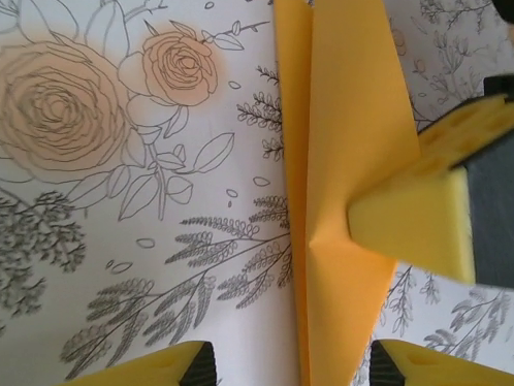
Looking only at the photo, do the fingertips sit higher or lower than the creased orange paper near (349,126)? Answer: lower
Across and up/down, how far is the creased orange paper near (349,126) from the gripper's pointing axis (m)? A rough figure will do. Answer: 0.02 metres to the right, 0.04 metres up
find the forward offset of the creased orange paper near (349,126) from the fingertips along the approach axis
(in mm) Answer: 63 millimetres
